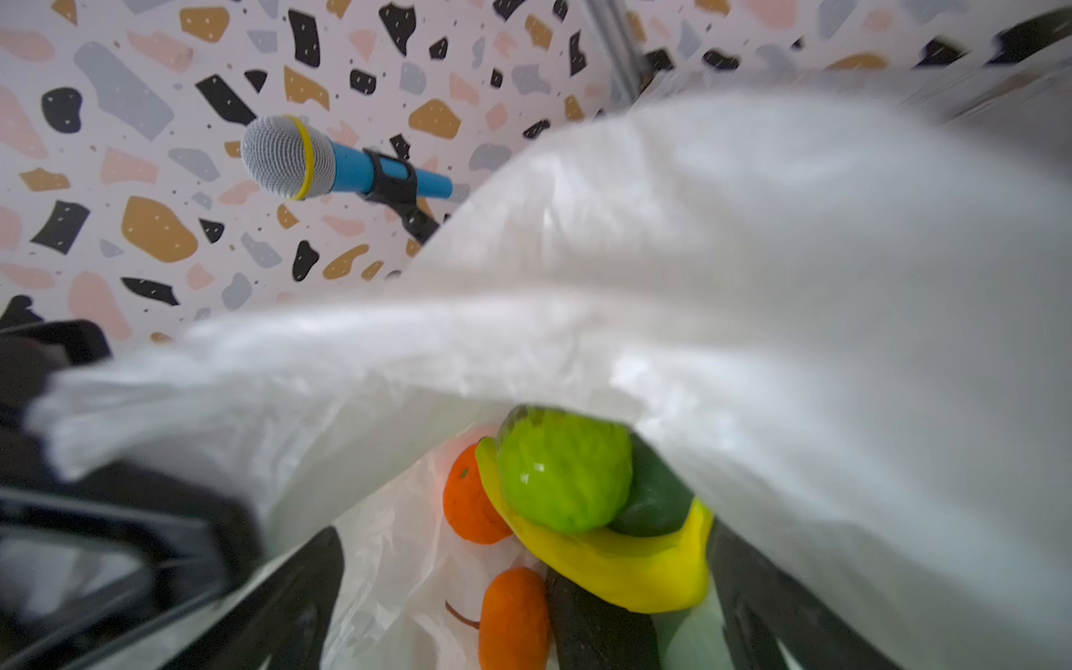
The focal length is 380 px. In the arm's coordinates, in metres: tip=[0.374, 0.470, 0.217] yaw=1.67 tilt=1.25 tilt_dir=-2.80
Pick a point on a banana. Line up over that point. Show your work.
Banana: at (632, 568)
Spot straight below the gripper: (685, 600)
Gap right in the picture ≈ -0.020 m
Gap up in the picture ≈ 0.013 m
Picture right, in the arm's axes = (cos(yaw), sin(yaw)) = (cos(1.67), sin(1.67)) = (-0.099, 0.995)
Picture up, in the arm's axes = (-sin(yaw), cos(yaw)) = (-0.995, -0.099)
Move = gap right × picture right + gap up × picture up = -0.020 × (-0.099, 0.995) + 0.013 × (-0.995, -0.099) = (-0.011, -0.021) m
New position = tip + move = (0.374, 0.470) + (-0.011, -0.021) = (0.363, 0.449) m
Distance to move = √((-0.011)² + (-0.021)²) = 0.024 m
Lined up before the move (within 0.02 m)? 0.024 ≥ 0.02, so no
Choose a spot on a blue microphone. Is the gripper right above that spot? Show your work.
Blue microphone: at (302, 157)
Spot straight below the gripper: (685, 600)
Gap right in the picture ≈ -0.130 m
Gap up in the picture ≈ 0.222 m
Picture right, in the arm's axes = (cos(yaw), sin(yaw)) = (cos(1.67), sin(1.67)) = (-0.099, 0.995)
Picture up, in the arm's axes = (-sin(yaw), cos(yaw)) = (-0.995, -0.099)
Move = gap right × picture right + gap up × picture up = -0.130 × (-0.099, 0.995) + 0.222 × (-0.995, -0.099) = (-0.208, -0.151) m
New position = tip + move = (0.374, 0.470) + (-0.208, -0.151) = (0.166, 0.319) m
Distance to move = √((-0.208)² + (-0.151)²) = 0.257 m
Lined up (within 0.02 m)? 0.257 ≥ 0.02, so no
